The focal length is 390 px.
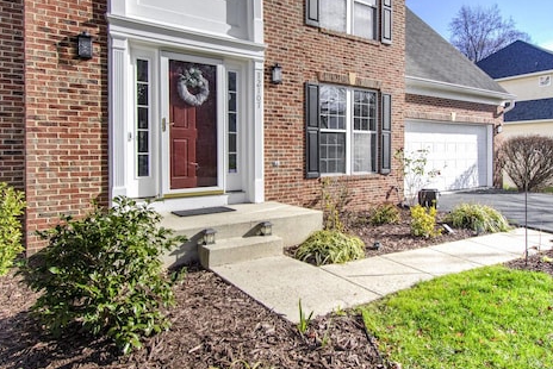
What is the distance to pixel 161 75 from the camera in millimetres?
5669

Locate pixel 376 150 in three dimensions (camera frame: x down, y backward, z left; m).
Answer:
(-0.77, -8.44, -2.24)

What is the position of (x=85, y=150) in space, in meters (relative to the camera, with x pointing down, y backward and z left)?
(-0.45, -5.17, 2.45)

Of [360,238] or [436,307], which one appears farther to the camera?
[360,238]

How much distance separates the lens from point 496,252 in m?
5.41

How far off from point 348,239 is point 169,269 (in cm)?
237

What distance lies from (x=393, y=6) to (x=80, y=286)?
8.66 m

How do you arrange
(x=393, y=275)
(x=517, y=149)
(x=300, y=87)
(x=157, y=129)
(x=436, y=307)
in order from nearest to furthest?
1. (x=436, y=307)
2. (x=393, y=275)
3. (x=157, y=129)
4. (x=300, y=87)
5. (x=517, y=149)

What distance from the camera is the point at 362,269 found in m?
4.74

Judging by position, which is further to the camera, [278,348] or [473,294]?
[473,294]

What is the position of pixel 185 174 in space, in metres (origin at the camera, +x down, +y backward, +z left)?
(-0.17, -6.04, 1.38)

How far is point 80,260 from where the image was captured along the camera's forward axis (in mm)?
2701

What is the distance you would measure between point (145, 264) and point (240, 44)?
4.46m

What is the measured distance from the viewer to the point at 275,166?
270 inches

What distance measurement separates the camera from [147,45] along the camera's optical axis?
18.2 feet

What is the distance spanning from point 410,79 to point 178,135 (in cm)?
636

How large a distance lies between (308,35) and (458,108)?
6147mm

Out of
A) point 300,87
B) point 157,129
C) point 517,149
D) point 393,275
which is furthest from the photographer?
point 517,149

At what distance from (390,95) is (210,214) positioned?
518cm

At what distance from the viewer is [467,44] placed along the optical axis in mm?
33238

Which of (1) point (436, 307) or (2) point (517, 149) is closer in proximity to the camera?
(1) point (436, 307)

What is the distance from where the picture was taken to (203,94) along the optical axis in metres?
6.09

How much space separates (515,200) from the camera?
1007 cm
